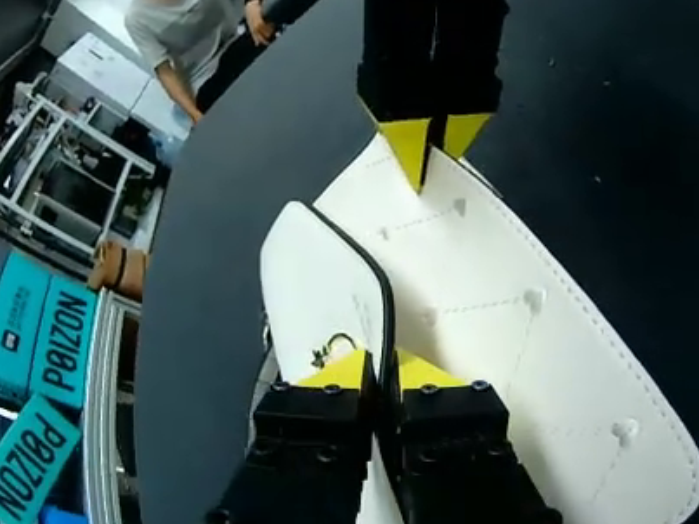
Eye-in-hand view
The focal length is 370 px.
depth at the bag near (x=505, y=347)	0.112m
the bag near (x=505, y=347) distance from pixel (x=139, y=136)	3.990m
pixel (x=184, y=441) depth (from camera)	0.289m
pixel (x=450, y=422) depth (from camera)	0.074m
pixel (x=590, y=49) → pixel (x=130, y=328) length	1.203m
